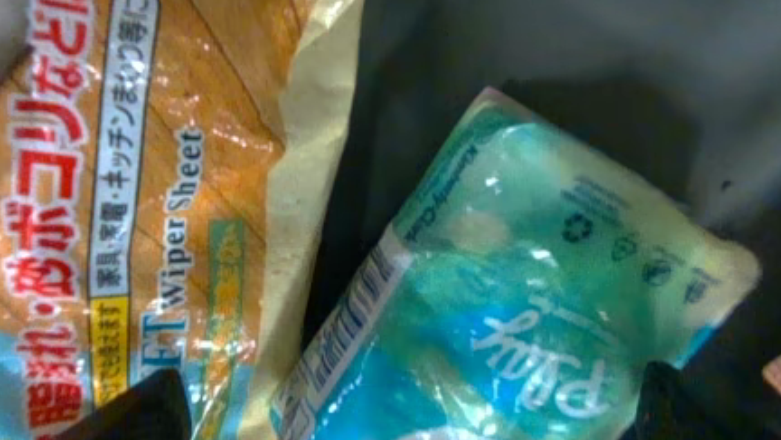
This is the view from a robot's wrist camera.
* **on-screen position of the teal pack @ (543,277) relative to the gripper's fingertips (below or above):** Above
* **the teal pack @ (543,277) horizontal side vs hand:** Right
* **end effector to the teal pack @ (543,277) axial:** 6 millimeters
